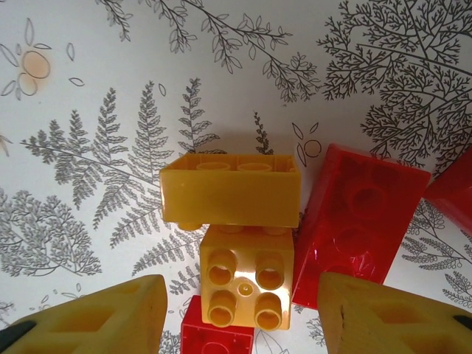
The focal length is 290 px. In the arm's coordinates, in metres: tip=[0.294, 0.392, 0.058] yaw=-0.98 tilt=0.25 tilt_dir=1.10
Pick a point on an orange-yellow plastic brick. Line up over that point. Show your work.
Orange-yellow plastic brick: pixel (246, 265)
Spot straight below the gripper: (242, 280)
Gap right in the image ≈ 0.001 m
Gap up in the image ≈ 0.005 m
Image right, in the arm's axes = (cos(yaw), sin(yaw)) = (cos(-0.98), sin(-0.98)) = (0.557, -0.830)
Image up, in the arm's axes = (-sin(yaw), cos(yaw)) = (0.830, 0.557)
Move = gap right · image right + gap up · image up = 0.001 · (0.557, -0.830) + 0.005 · (0.830, 0.557) = (0.005, 0.002) m
Goal = tip + move = (0.294, 0.392) + (0.005, 0.002) = (0.299, 0.394) m
Length of the move = √(0.005² + 0.002²) = 0.005 m
Lined up to begin with (within 0.02 m)? 0.005 < 0.02, so yes
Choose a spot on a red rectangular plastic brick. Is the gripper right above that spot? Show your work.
Red rectangular plastic brick: pixel (366, 195)
Spot straight below the gripper: (242, 280)
Gap right in the image ≈ 0.043 m
Gap up in the image ≈ 0.026 m
Image right, in the arm's axes = (cos(yaw), sin(yaw)) = (cos(-0.98), sin(-0.98)) = (0.557, -0.830)
Image up, in the arm's axes = (-sin(yaw), cos(yaw)) = (0.830, 0.557)
Move = gap right · image right + gap up · image up = 0.043 · (0.557, -0.830) + 0.026 · (0.830, 0.557) = (0.046, -0.021) m
Goal = tip + move = (0.294, 0.392) + (0.046, -0.021) = (0.340, 0.371) m
Length of the move = √(0.046² + (-0.021)²) = 0.051 m
Lined up (within 0.02 m)? 0.051 ≥ 0.02, so no
